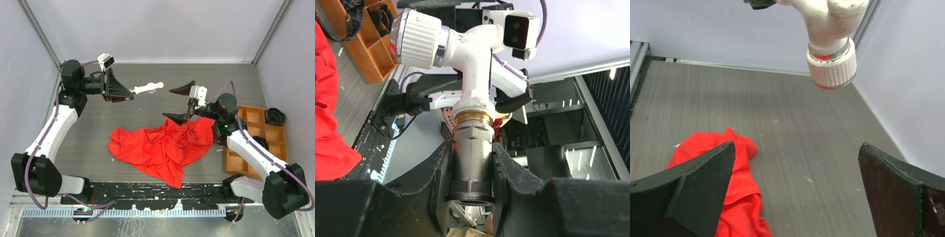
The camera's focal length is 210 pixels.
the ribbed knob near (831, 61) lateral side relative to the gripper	right
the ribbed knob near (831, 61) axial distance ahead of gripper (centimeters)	4.2
